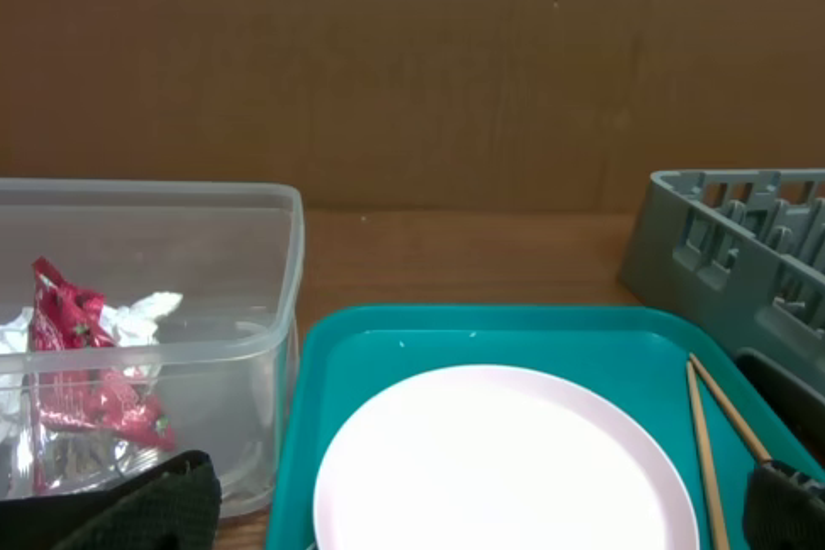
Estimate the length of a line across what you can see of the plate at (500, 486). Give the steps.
True span ≈ 18.7 cm
Edge pixels: (317, 478), (680, 478)
Apparent span = 680 - 317 = 363 px
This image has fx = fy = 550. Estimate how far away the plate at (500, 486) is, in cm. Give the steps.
Depth = focal length × true span / apparent span = 550 × 18.7 / 363 = 28.3 cm
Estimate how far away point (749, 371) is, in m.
0.397
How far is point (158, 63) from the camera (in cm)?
49.4
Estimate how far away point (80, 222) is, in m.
0.339
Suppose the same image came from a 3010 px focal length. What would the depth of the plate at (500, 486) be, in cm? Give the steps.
Depth = focal length × true span / apparent span = 3010 × 18.7 / 363 = 155.1 cm
